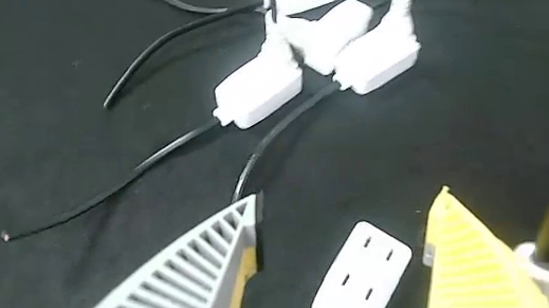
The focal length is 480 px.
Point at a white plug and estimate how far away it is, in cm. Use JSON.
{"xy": [358, 286], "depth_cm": 21.6}
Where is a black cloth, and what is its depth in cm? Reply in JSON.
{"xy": [478, 121], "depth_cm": 29.3}
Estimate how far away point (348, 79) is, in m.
0.29
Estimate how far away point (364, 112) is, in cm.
29.1
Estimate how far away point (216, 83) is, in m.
0.30
